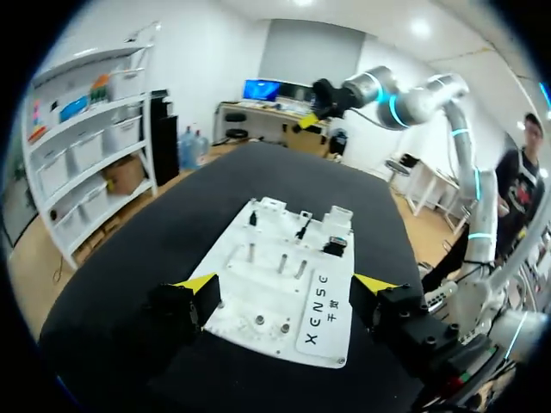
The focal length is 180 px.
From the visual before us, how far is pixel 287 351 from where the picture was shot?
0.585 feet

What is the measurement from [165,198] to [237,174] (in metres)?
0.233

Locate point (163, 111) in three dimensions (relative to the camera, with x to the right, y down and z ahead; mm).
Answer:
(-1157, -948, 1261)

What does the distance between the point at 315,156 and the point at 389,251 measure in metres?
0.596

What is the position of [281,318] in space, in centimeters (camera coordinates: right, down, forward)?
(-0.3, 14.6, 21.2)

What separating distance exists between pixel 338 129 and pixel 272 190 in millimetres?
2634

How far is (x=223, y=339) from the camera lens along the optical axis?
0.179 meters

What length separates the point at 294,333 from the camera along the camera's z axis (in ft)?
0.659

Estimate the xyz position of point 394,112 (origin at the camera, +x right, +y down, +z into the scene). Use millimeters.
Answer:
(290, -257, 359)

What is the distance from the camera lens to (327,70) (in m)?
2.299

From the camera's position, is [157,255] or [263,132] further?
[263,132]

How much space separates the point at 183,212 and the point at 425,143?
3.043 metres

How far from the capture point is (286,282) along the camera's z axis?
0.265 m

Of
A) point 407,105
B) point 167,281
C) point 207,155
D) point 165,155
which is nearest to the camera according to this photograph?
point 167,281

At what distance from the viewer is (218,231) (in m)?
0.336

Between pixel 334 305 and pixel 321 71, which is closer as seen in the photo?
pixel 334 305

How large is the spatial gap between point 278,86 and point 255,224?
2.924m

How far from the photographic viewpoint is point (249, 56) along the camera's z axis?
7.180 ft

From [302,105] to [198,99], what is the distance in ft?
5.478

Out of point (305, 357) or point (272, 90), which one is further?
point (272, 90)

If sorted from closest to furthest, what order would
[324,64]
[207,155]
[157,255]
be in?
[157,255] < [207,155] < [324,64]

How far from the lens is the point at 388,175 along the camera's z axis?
267.5 centimetres

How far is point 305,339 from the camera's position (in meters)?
0.193
